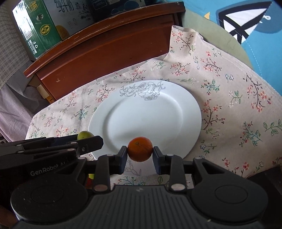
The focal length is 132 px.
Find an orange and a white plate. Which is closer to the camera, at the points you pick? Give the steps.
Orange: pixel (140, 148), depth ~ 13.4 cm
White plate: pixel (146, 115), depth ~ 23.6 cm
Compare the depths: 13.4 < 23.6
Answer: orange
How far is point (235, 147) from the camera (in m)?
0.151
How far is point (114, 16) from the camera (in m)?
0.226
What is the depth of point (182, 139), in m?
0.180
